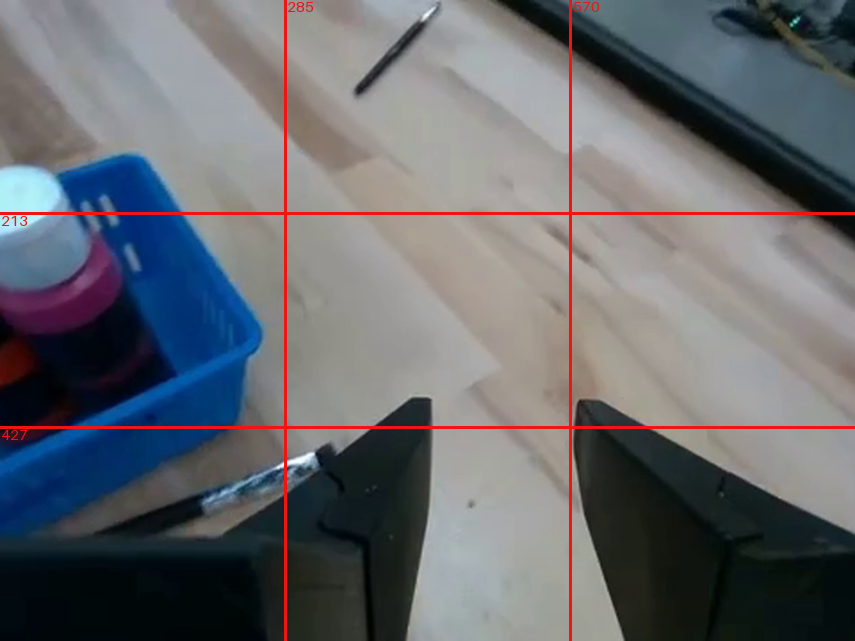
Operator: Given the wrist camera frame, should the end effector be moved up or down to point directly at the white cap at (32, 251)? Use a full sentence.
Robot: Judging by the wrist camera, the tool tip reaches alignment with the white cap at (32, 251) by moving up.
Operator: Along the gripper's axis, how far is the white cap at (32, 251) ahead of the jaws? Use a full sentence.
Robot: Moving straight along its axis, the tool tip reaches the level of the white cap at (32, 251) after 5.2 centimeters.
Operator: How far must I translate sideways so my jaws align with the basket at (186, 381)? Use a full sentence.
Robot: Relative to the jaws, the side-to-side position of the basket at (186, 381) is 9.0 centimeters to the left.
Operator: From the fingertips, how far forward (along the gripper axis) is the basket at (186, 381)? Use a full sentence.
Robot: Measured along the approach axis, the fingertips are short of the basket at (186, 381) by 6.0 centimeters.
